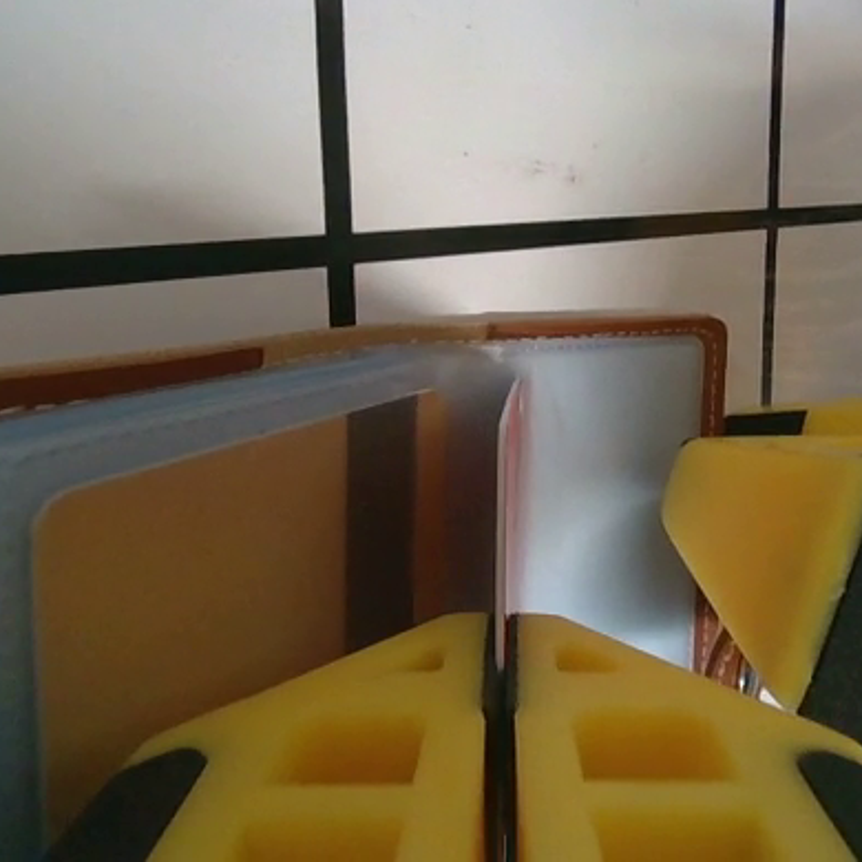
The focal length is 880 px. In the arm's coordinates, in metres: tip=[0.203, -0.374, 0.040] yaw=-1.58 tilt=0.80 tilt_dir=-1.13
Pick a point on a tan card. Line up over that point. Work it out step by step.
Tan card: at (206, 595)
Spot straight below the gripper: (373, 585)
Offset right in the image ≈ -0.023 m
Offset up in the image ≈ 0.006 m
Image right, in the arm's axes = (cos(yaw), sin(yaw)) = (cos(-1.58), sin(-1.58)) = (-0.009, -1.000)
Image up, in the arm's axes = (-sin(yaw), cos(yaw)) = (1.000, -0.009)
Move = offset right * image right + offset up * image up = -0.023 * (-0.009, -1.000) + 0.006 * (1.000, -0.009) = (0.006, 0.023) m
New position = tip + move = (0.203, -0.374) + (0.006, 0.023) = (0.209, -0.351) m
Distance to move = sqrt(0.006^2 + 0.023^2) = 0.024 m
Already lined up (within 0.02 m)? 0.024 >= 0.02, so no
